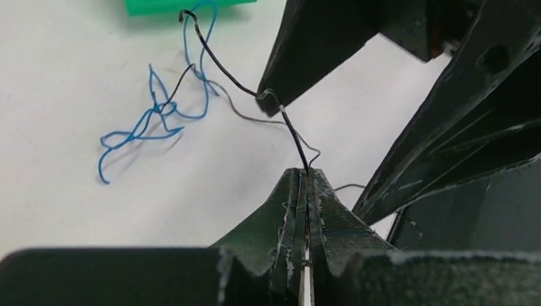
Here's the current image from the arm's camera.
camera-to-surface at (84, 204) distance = 30.7 cm.
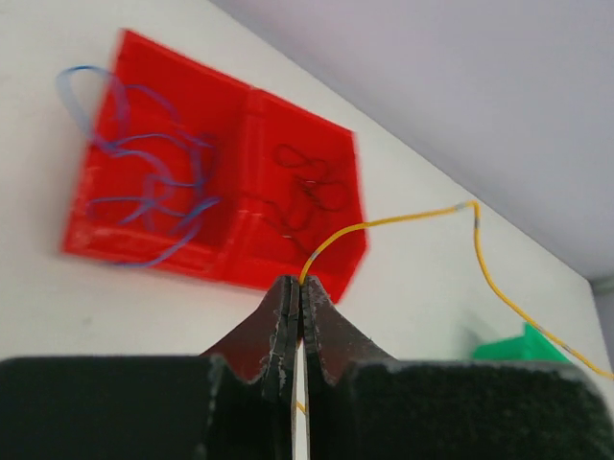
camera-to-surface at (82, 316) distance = 30.0 cm.
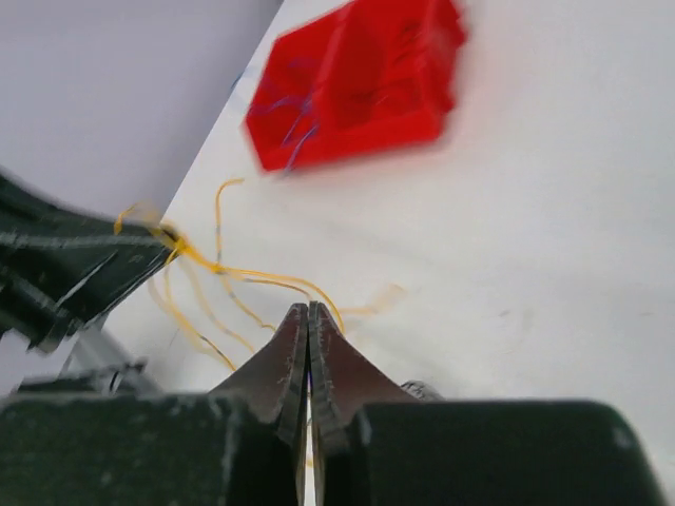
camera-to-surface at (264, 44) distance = 80.8 cm.
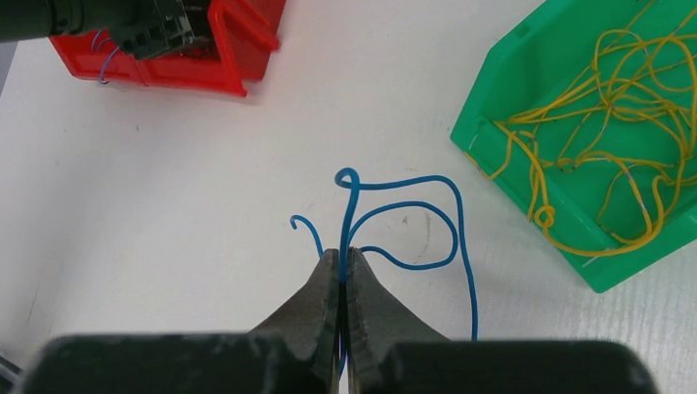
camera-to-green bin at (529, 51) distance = 21.4 cm.
